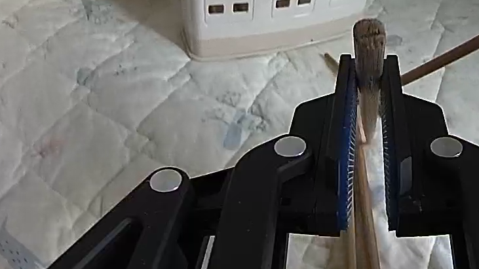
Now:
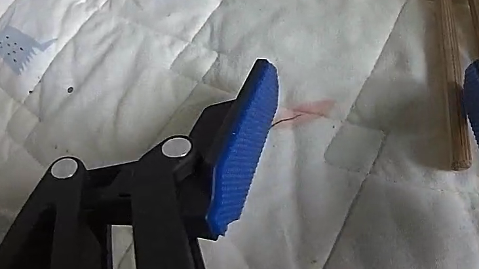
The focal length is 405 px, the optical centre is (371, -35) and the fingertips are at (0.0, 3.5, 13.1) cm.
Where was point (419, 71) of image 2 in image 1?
out of view
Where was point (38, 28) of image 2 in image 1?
[35, 244]
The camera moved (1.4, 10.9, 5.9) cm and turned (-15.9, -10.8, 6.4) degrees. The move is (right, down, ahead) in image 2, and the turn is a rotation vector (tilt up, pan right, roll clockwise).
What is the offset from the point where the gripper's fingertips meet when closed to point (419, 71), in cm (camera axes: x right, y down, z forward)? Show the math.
Same point in image 1: out of view, so can't triangulate
Depth ≈ 14.2 cm
Right of the camera = (x - centre x) * depth / focal length = (419 - 371) * 14.2 / 405 = 1.7 cm
Down from the camera = (y - centre y) * depth / focal length = (71 - (-35)) * 14.2 / 405 = 3.7 cm
From the fingertips = (right, down, depth) - fingertips = (1.7, 3.7, 14.2) - (0.0, 3.5, 13.1) = (1.7, 0.2, 1.1) cm
Would closing now pinch that exact spot? maybe
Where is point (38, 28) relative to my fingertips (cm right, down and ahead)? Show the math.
Same point in image 1: (35, 244)
Lens distortion: too large to triangulate
Depth ≈ 15.1 cm
Right of the camera ≈ -16.8 cm
Down from the camera ≈ 3.2 cm
From the fingertips = (right, down, depth) - fingertips = (-16.8, 3.2, 15.1) - (0.0, 3.5, 13.1) = (-16.8, -0.3, 2.0) cm
Would closing now pinch that exact spot? no
